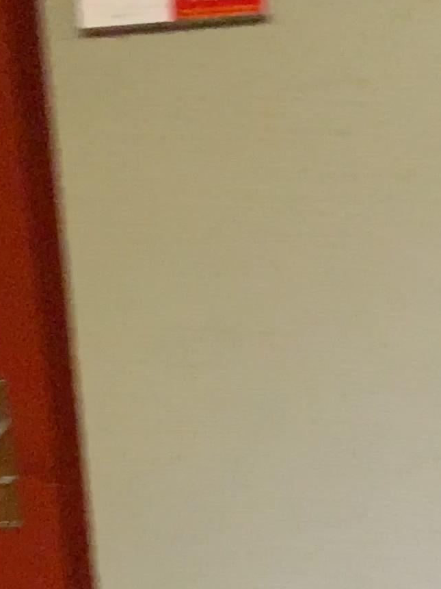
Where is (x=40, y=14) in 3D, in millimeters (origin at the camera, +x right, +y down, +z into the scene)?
(-214, -330, 1317)

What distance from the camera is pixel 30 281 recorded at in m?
1.40

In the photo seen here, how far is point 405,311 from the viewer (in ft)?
4.34

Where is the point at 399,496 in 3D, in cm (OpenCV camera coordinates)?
(23, 25, 138)

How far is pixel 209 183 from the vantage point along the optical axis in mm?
1308

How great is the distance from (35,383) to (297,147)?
1.50ft

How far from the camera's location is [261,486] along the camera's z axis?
4.58ft

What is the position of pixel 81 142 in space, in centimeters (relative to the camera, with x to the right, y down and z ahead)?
(-17, -18, 132)

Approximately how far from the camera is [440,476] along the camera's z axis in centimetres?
137

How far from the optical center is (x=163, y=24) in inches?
49.8

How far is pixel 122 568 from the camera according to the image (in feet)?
4.82

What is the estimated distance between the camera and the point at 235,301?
1339 millimetres

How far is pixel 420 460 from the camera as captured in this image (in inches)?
53.7
